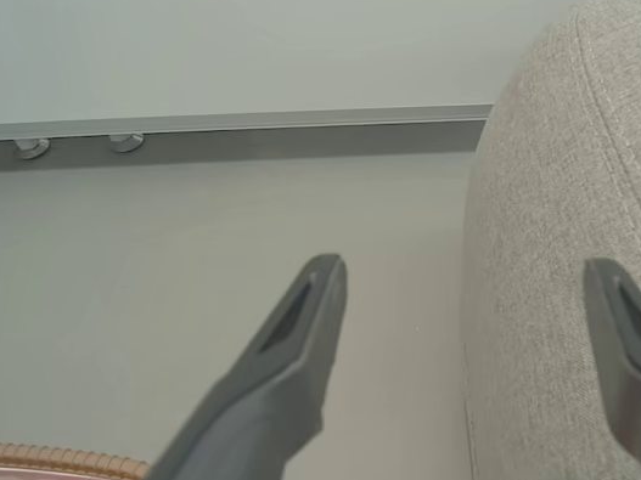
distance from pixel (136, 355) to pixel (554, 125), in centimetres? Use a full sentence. A straight line from pixel (136, 355) to pixel (554, 125) would be 44.3cm long.
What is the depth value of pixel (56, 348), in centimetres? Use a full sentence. Pixel (56, 348) sits 58.0cm from the camera.
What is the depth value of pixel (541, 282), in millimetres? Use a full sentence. In this image, the depth of pixel (541, 282) is roughly 198mm.
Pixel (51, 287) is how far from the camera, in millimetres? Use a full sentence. The range from the camera to pixel (51, 287) is 628mm.
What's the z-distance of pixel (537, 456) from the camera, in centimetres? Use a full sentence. The range from the camera to pixel (537, 456) is 18.0cm.
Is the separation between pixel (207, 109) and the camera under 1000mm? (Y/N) Y.
